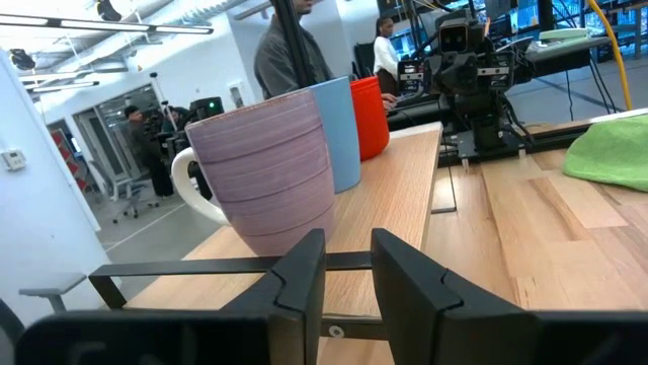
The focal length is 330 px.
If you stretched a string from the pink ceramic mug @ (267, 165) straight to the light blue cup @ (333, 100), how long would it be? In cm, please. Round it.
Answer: The distance is about 13 centimeters.
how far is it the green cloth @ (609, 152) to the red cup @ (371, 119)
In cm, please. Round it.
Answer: Just about 42 centimeters.
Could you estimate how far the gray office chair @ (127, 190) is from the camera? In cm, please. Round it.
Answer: Roughly 472 centimeters from the viewpoint.
